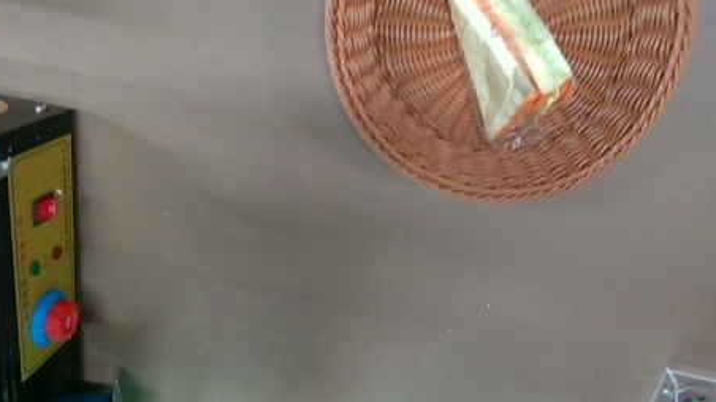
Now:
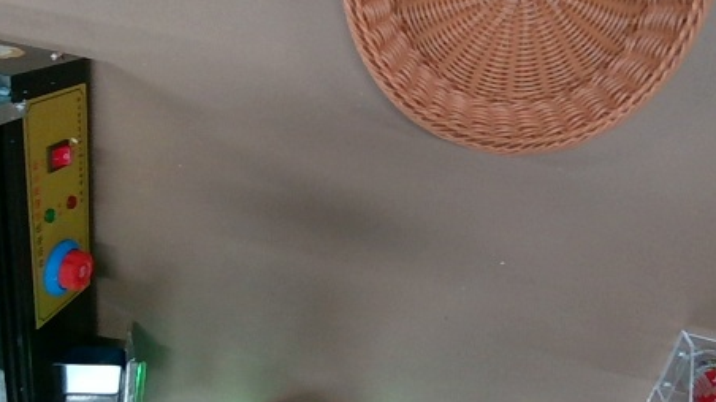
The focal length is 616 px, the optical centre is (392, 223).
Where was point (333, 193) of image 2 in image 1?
[320, 239]
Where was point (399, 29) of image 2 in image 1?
[384, 81]
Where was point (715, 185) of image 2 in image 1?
[695, 229]
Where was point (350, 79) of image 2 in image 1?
[336, 129]
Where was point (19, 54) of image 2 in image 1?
[3, 109]
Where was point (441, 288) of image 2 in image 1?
[428, 330]
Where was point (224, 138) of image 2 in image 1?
[210, 186]
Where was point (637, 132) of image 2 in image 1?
[618, 178]
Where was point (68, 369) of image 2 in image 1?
out of view
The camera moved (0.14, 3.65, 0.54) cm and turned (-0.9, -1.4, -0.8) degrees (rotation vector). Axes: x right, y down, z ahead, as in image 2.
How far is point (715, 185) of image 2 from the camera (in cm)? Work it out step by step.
Match in image 1: (695, 229)
Lens distortion: small
With the camera's turn undone = (695, 229) rotated by (0.9, 1.4, 0.8) degrees = (714, 224)
Parallax in y = 224 - 185 = 39 px
Pixels from centre = 224 - 223 = 1 px
Depth = (focal length * move down - pixels from centre * move ahead) / parallax = (616 * 3.65 - 1 * 0.54) / 39 = (2248.4 - 0.54) / 39 = 2247.86 / 39 = 57.6 cm
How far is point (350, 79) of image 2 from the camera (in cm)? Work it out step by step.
Match in image 1: (336, 129)
Lens distortion: small
With the camera's turn undone = (336, 129) rotated by (0.9, 1.4, 0.8) degrees = (352, 119)
Parallax in y = 119 - 79 = 40 px
Pixels from centre = 119 - 223 = -104 px
Depth = (focal length * move down - pixels from centre * move ahead) / parallax = (616 * 3.65 - (-104) * 0.54) / 40 = (2248.4 - (-56.16)) / 40 = 2304.56 / 40 = 57.6 cm
